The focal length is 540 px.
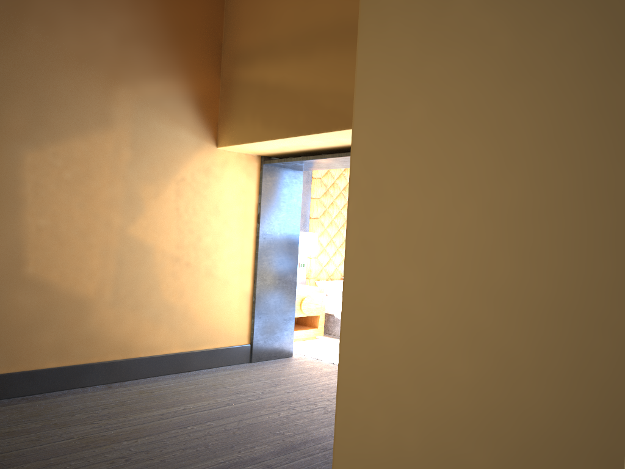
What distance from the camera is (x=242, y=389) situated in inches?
187

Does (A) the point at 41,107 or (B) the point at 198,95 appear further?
(B) the point at 198,95

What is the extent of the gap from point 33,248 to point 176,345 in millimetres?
1587

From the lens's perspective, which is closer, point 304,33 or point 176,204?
point 304,33

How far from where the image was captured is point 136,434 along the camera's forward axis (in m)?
3.59

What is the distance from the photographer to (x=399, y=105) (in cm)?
76

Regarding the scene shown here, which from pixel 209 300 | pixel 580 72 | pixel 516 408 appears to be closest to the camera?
pixel 580 72

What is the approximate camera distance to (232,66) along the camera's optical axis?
5.21 m

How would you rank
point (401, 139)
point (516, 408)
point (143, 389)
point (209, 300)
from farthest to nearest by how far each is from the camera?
point (209, 300), point (143, 389), point (401, 139), point (516, 408)

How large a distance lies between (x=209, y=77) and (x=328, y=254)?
3586 millimetres

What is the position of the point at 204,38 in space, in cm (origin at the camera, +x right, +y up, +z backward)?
(-104, 198, -519)

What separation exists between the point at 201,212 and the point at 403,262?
4700 millimetres

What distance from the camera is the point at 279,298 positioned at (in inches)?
235

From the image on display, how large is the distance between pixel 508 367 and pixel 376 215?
0.27 meters

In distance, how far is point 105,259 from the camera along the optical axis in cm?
464

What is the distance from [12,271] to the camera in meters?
4.14

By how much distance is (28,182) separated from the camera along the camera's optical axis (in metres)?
4.19

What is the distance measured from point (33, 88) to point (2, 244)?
1223 millimetres

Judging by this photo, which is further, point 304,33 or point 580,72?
point 304,33

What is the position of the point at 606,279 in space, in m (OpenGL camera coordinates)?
(0.30, -0.04, -0.56)

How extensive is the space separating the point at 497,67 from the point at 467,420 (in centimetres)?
43

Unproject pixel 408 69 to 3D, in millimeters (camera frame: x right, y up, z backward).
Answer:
(133, 243, -746)

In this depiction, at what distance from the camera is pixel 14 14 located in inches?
160
